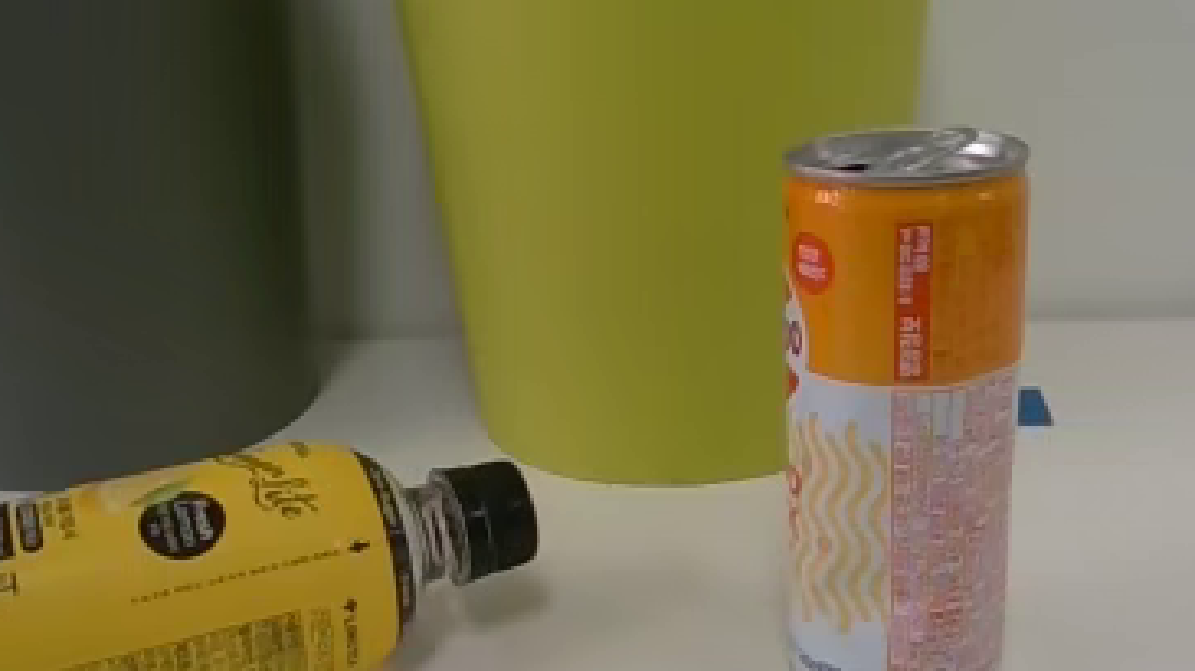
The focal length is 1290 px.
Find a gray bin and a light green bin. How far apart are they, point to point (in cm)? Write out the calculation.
Gray bin: at (63, 135), depth ≈ 43.3 cm
Light green bin: at (666, 86), depth ≈ 39.3 cm
Offset across the image ≈ 20.1 cm
Depth offset = 43.3 − 39.3 = 4.0 cm
Straight-line distance = √(offset across the image² + depth offset²) = √(20.1² + 4.0²) = 20.5 cm
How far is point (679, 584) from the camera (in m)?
0.39
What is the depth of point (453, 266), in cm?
47.7
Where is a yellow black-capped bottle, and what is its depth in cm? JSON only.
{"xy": [119, 626], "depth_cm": 29.5}
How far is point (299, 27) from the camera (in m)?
0.57
